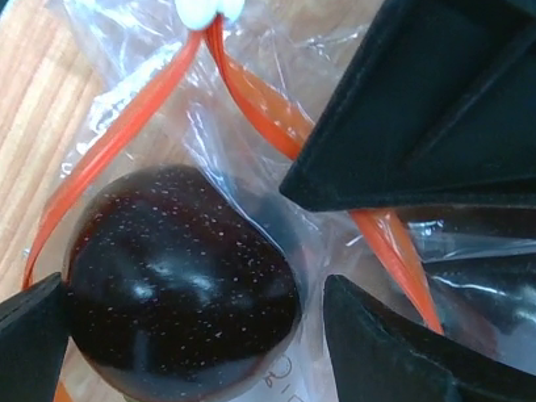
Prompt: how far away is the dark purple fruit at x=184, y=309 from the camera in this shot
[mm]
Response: 122

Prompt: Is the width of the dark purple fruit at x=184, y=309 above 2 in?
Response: Yep.

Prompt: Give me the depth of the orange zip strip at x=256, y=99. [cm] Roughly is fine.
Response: 14

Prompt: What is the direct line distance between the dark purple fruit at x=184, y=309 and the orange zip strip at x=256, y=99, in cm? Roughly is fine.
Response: 6

